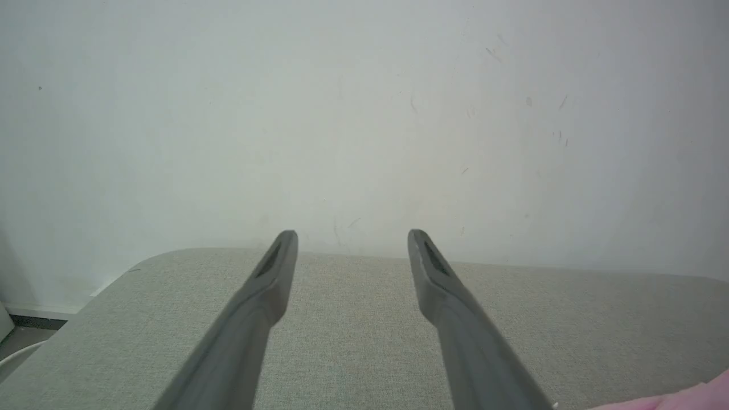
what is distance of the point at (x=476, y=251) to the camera Approx. 61.3 cm.
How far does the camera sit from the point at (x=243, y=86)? Approx. 47.0 cm.
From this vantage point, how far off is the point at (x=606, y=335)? Approx. 31.0 cm.
